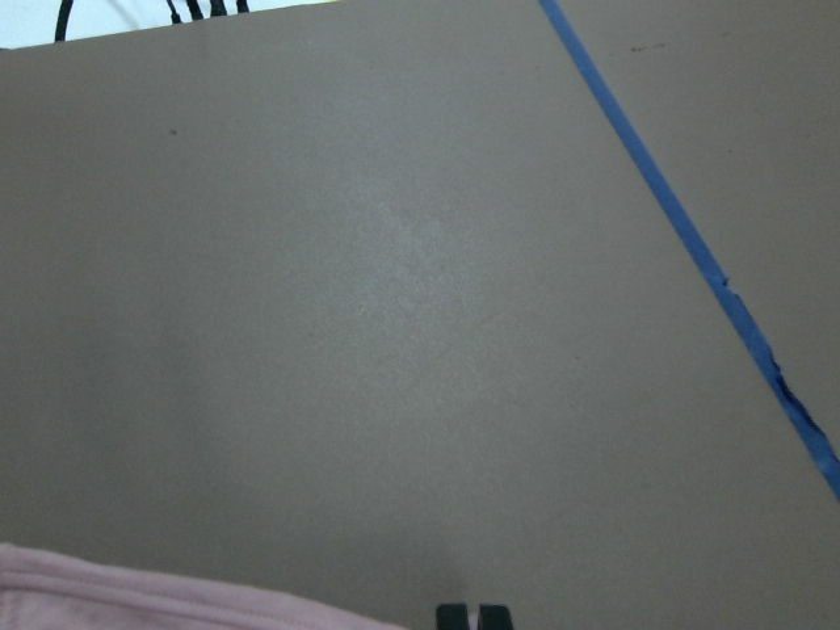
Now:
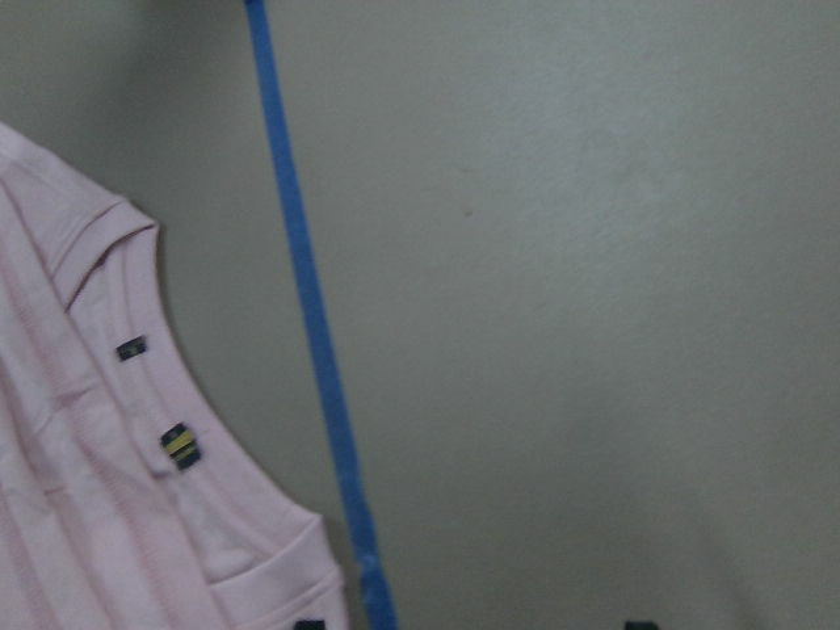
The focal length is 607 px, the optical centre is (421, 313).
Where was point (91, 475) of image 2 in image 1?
out of view
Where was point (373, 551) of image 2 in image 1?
out of view
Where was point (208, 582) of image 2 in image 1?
out of view
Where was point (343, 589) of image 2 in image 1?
out of view
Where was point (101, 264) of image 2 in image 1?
out of view
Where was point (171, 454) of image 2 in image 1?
out of view
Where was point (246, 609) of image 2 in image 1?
out of view
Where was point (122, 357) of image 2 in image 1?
out of view
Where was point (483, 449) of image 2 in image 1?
out of view
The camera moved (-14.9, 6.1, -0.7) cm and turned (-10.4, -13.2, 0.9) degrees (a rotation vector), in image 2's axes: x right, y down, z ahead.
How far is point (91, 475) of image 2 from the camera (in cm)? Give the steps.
Match in image 1: out of view, so can't triangulate
Estimated depth: about 24.7 cm
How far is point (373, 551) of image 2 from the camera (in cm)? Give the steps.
Match in image 1: out of view, so can't triangulate
Estimated depth: about 22.0 cm
